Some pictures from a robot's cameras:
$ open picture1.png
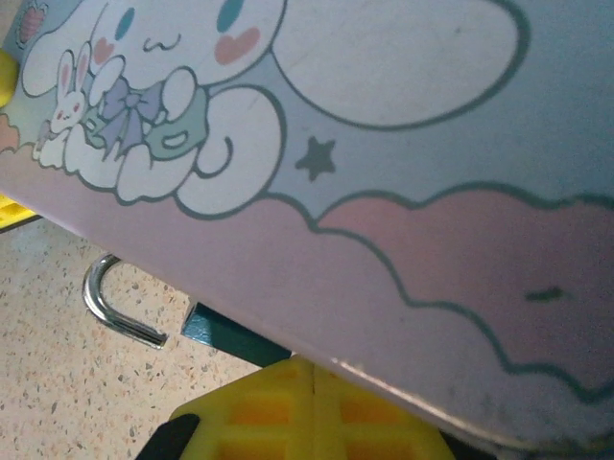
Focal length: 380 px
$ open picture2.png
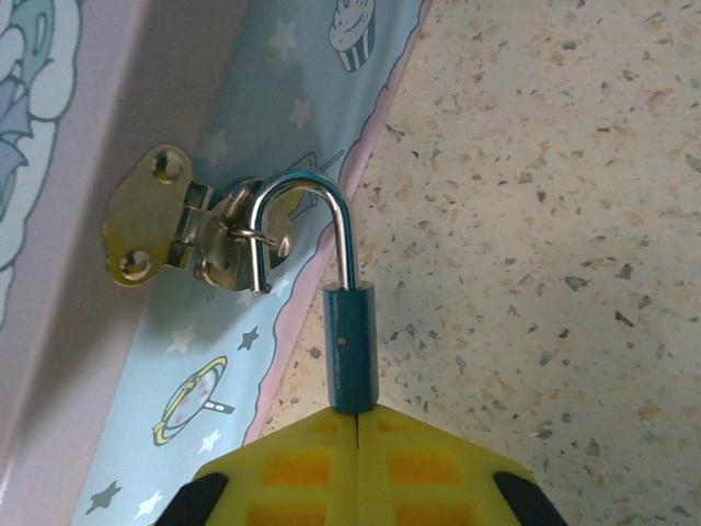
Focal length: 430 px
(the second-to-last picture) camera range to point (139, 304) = 167 mm
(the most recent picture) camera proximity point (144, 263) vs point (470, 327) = Point (144, 263)
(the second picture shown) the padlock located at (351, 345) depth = 85 mm
